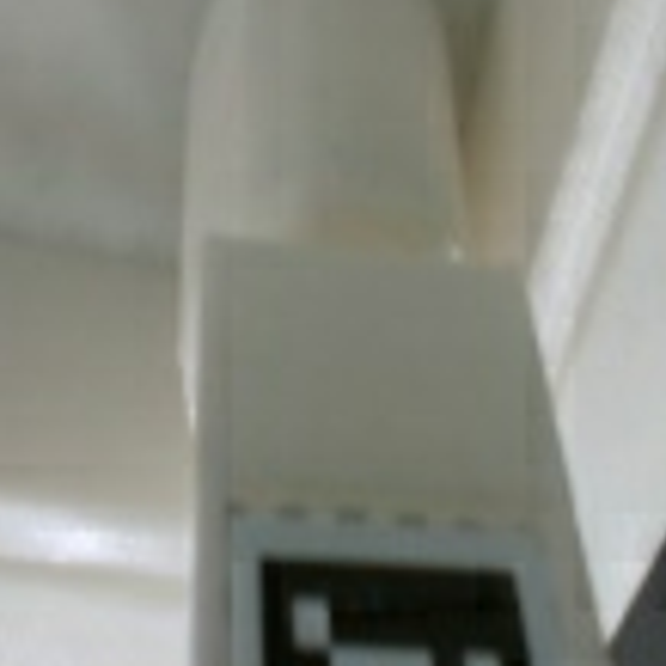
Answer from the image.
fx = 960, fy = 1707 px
**Is the spot at (131, 39) in excess of 6 cm from the lens?**
yes

**How far does the spot at (100, 559) lie from the point of view of this shot (cm)? Just the number.**
12.1

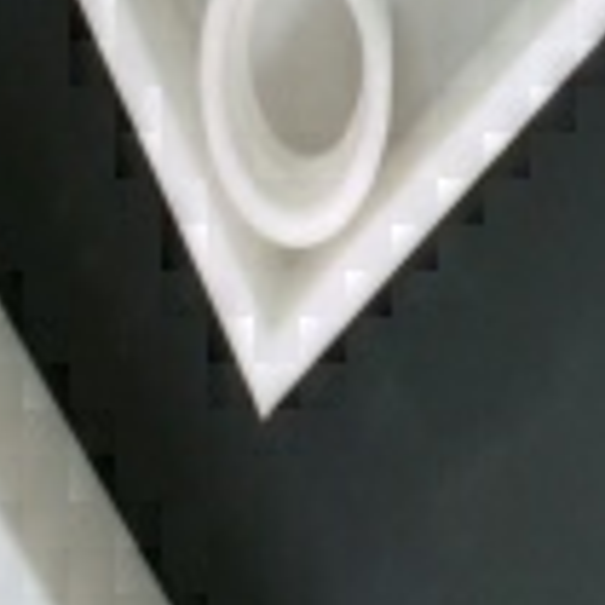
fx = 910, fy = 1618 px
**Is the spot at (481, 550) in excess of 50 cm from the lens?**
no

**How far does the spot at (383, 515) lie from the point of view of this shot (cm)? Just the number.**
20.2

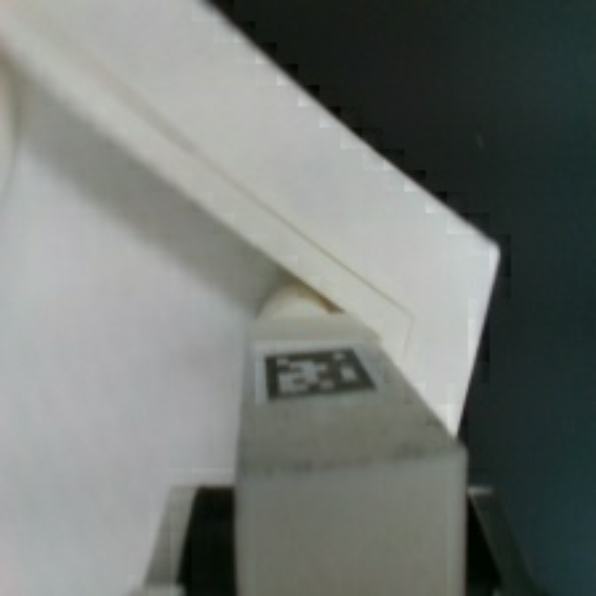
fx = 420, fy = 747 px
**Is the spot at (568, 408) in excess of 20 cm from the lens?**
no

**How far does the spot at (123, 514) lie from the point of view of this shot (cm)? Just the number.**
14.8

